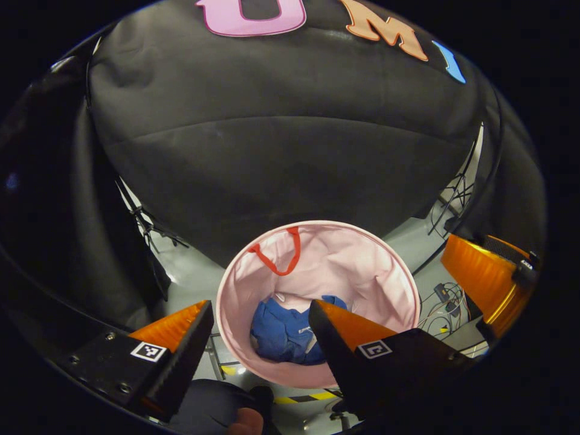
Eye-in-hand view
- I want to know how far the spot at pixel (283, 190) is from the camera. Answer in a sentence.
- I'd say 58 cm.
- I want to know how far the spot at pixel (234, 218) is from the camera. Answer in a sentence.
- I'd say 62 cm.
- I want to know how far the spot at pixel (264, 144) is from the camera. Answer in a sentence.
- I'd say 46 cm.
- I want to know how far the spot at pixel (152, 206) is from the camera. Answer in a sentence.
- I'd say 51 cm.
